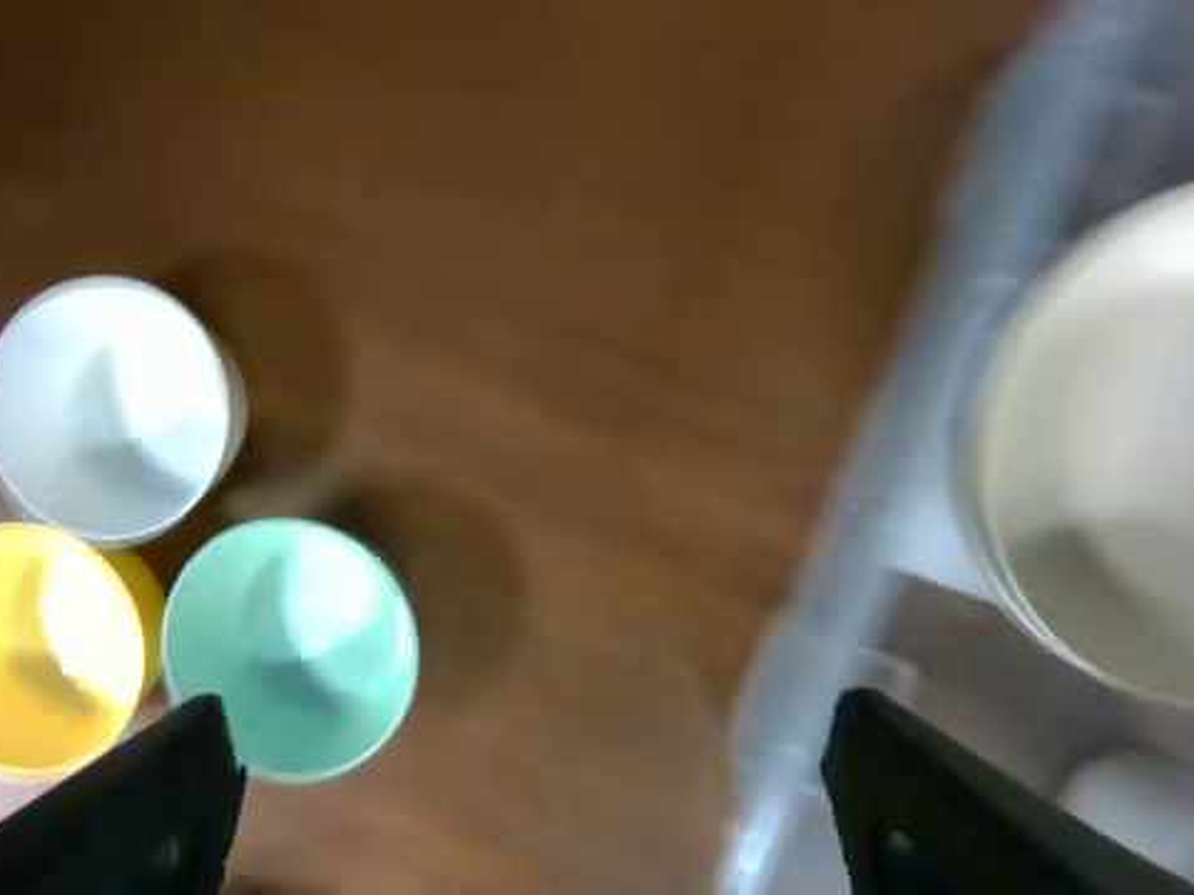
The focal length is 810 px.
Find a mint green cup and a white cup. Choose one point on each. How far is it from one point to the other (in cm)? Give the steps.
Mint green cup: pixel (287, 612), depth ≈ 41.1 cm
White cup: pixel (110, 384), depth ≈ 40.9 cm
Difference across the image ≈ 14.7 cm
Depth difference = 41.1 - 40.9 = 0.2 cm
Total distance = sqrt(difference across the image^2 + depth difference^2) = sqrt(14.7^2 + 0.2^2) = 14.7 cm
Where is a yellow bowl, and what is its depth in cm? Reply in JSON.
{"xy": [33, 617], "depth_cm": 41.9}
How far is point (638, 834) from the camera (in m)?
0.402
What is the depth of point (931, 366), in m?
0.378
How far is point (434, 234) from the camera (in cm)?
39.8
